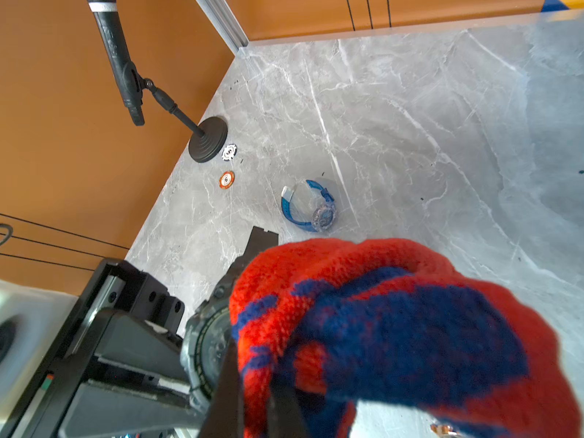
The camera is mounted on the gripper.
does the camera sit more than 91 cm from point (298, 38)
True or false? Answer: false
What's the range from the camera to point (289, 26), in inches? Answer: roughly 22.8 in
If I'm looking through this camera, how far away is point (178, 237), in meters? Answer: roughly 0.520 m
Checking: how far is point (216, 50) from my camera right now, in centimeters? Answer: roughly 64.2 cm
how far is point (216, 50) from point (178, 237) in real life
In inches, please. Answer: roughly 19.0 in
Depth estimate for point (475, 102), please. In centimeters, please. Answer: roughly 35.0 cm
